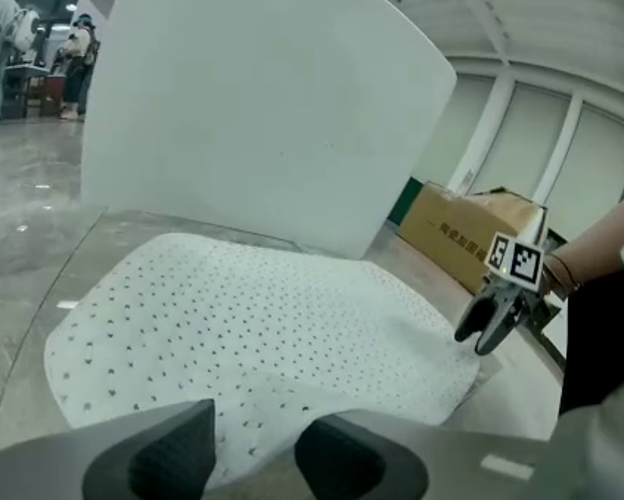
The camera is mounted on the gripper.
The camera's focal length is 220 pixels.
**Question:** From where this photo was taken, how far away is pixel (247, 149)? No need to be exact.
**Answer:** The z-distance from the camera to pixel (247, 149) is 40 cm.

**Question:** Tell me: pixel (463, 275) or pixel (207, 193), which is nearer the camera?
**Answer:** When pixel (463, 275) and pixel (207, 193) are compared by distance to the camera, the closer is pixel (207, 193).

**Question:** Which sits further from the lens, pixel (382, 173) or pixel (109, 140)?
**Answer:** As for pixel (109, 140) and pixel (382, 173), the farther away is pixel (382, 173).

